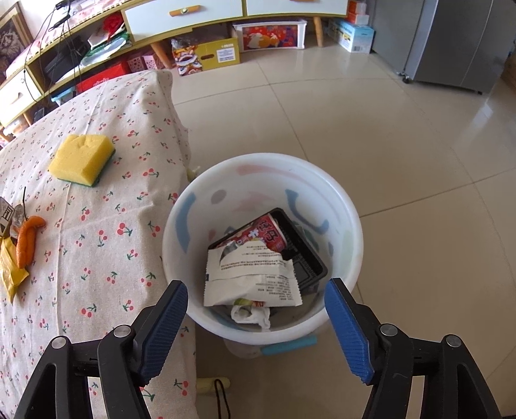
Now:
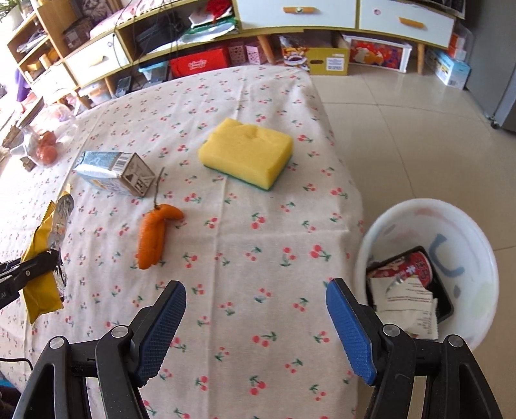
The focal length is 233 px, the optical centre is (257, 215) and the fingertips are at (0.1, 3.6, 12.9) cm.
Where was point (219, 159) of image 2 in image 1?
[59, 171]
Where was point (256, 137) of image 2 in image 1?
[84, 144]
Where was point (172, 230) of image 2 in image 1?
[39, 235]
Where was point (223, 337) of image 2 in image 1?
[64, 312]
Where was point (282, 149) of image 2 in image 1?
[96, 148]
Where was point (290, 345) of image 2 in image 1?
[106, 315]
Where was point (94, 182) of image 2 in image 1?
out of view
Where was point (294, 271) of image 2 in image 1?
[106, 249]
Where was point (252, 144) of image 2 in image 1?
[79, 152]
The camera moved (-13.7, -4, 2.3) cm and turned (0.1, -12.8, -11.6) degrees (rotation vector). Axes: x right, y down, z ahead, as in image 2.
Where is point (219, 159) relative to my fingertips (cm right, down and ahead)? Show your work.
In image 1: (59, 171)
Lens distortion: too large to triangulate
Depth ≈ 22.6 cm
Right of the camera ≈ -3.8 cm
Down from the camera ≈ -5.6 cm
From the fingertips = (right, down, depth) - fingertips = (-3.8, -5.6, 22.6) - (0.1, 3.6, 12.9) = (-3.9, -9.2, 9.7) cm
Would the fingertips close on that exact spot? no
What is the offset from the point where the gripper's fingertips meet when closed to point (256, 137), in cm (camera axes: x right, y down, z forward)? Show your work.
In image 1: (84, 144)
Lens distortion: too large to triangulate
Depth ≈ 23.0 cm
Right of the camera ≈ -0.1 cm
Down from the camera ≈ -8.1 cm
From the fingertips = (right, down, depth) - fingertips = (-0.1, -8.1, 23.0) - (0.1, 3.6, 12.9) = (-0.2, -11.7, 10.1) cm
Would the fingertips close on that exact spot? no
